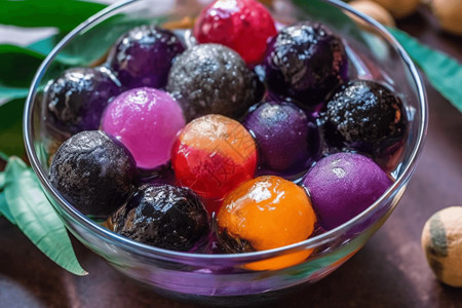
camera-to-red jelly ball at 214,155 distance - 298mm.
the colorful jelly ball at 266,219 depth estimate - 282mm.
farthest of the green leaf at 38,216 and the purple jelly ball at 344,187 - The green leaf.
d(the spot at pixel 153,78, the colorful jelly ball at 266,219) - 79mm.
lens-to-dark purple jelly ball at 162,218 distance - 282mm.
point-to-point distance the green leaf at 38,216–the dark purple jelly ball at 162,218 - 75mm.
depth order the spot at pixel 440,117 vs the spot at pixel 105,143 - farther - The spot at pixel 440,117.
